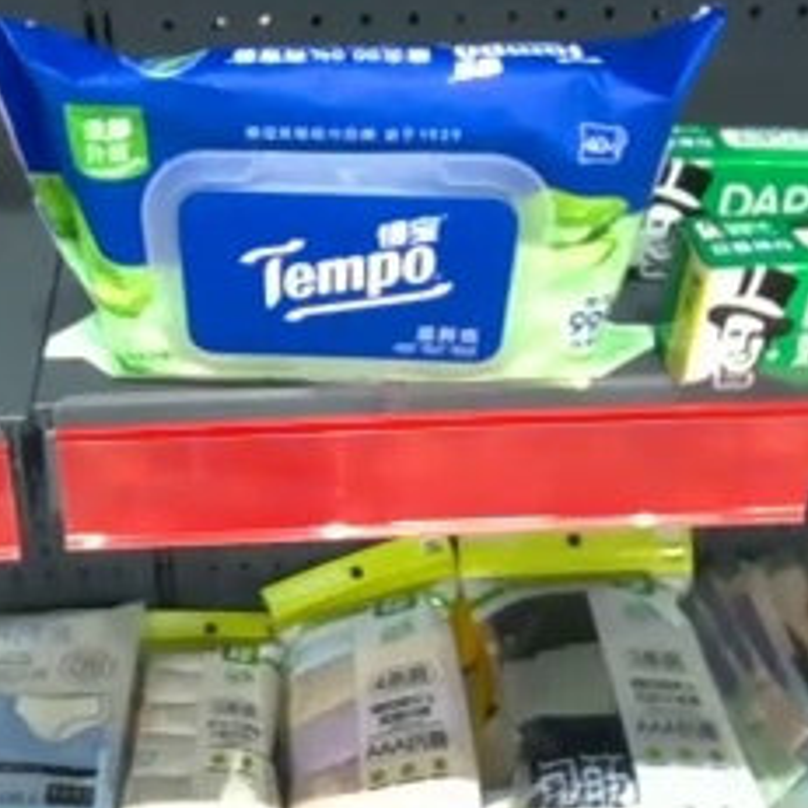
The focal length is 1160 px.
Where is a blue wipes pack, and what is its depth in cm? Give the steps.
Location: (337, 211)
Endpoints: (38, 201), (650, 195)
Span in the image = sqrt((650 - 38)**2 + (201 - 195)**2) = 612 px
Physical span ~ 17.3 cm
Distance from the camera = focal length * physical span / span in the image = 1160 * 17.3 / 612 = 32.8 cm
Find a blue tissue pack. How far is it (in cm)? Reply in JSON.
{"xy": [26, 750], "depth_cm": 72.1}
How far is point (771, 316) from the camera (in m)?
0.35
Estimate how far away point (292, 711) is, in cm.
75.3
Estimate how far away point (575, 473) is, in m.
0.38
